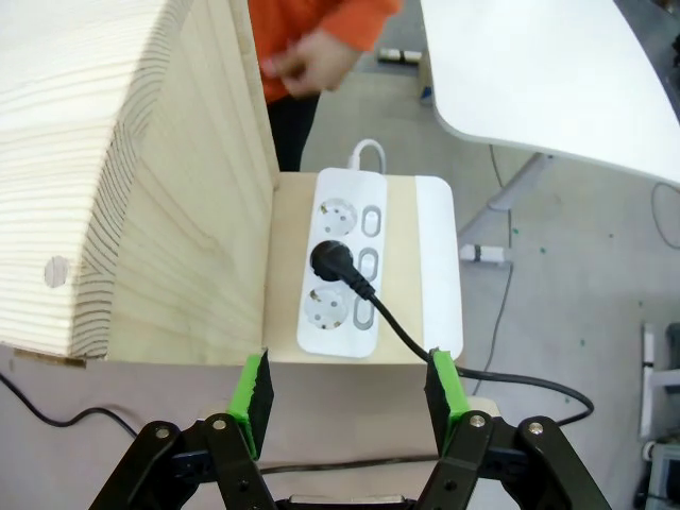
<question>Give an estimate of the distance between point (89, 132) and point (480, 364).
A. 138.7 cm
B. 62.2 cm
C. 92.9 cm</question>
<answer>A.</answer>
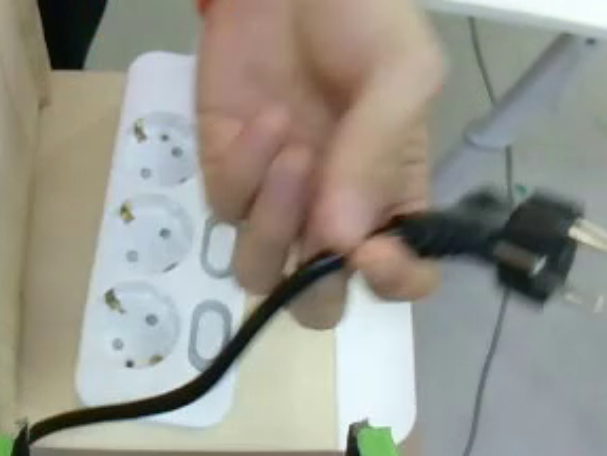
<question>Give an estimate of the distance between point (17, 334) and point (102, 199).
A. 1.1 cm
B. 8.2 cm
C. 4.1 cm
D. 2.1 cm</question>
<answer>B.</answer>
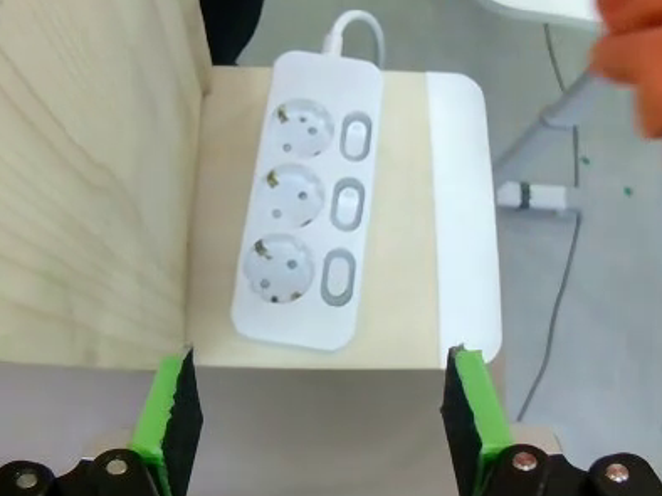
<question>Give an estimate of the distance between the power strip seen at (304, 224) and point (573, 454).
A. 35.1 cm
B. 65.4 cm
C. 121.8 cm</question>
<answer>C.</answer>
